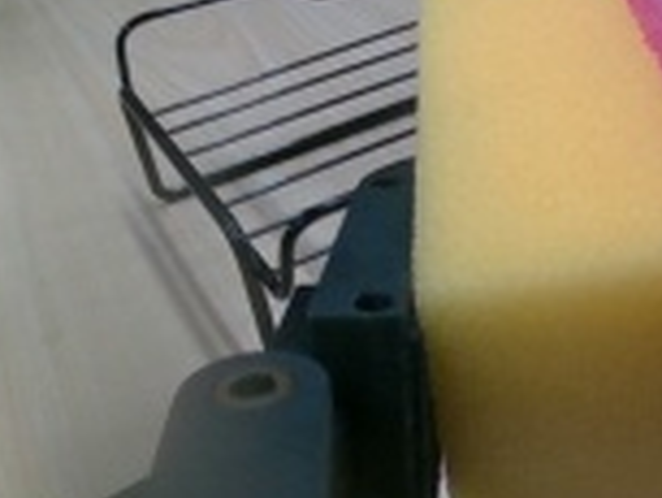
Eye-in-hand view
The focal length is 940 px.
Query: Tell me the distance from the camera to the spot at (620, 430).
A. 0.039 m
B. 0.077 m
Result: B
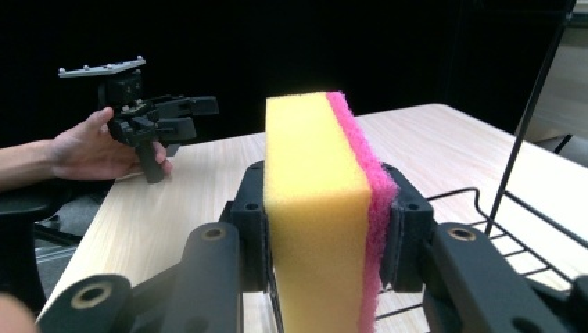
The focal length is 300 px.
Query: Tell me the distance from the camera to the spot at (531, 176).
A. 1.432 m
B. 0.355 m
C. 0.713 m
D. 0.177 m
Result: B
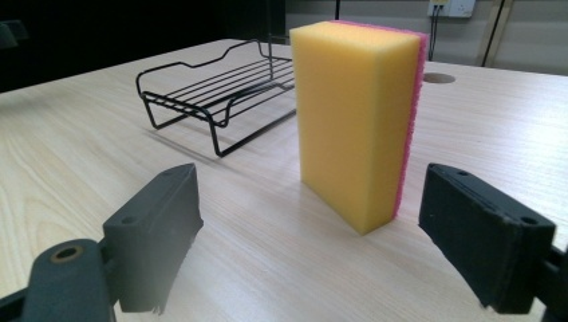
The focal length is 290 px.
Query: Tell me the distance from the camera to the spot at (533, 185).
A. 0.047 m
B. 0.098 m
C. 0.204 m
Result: C
